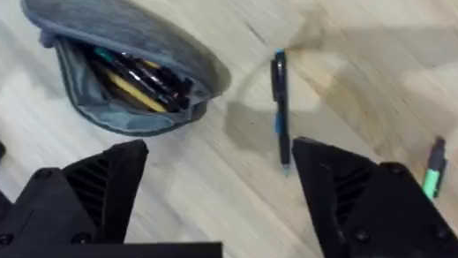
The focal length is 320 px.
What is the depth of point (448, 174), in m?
0.338
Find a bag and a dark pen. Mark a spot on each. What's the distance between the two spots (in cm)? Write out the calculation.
Bag: at (83, 17), depth ≈ 32.0 cm
Dark pen: at (279, 62), depth ≈ 35.0 cm
Difference across the image ≈ 20.4 cm
Depth difference = 35.0 - 32.0 = 3.0 cm
Total distance = √(difference across the image² + depth difference²) = √(20.4² + 3.0²) = 20.6 cm
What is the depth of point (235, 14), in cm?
35.9
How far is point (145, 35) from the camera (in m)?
0.320
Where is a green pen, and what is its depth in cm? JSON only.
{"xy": [438, 161], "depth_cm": 32.9}
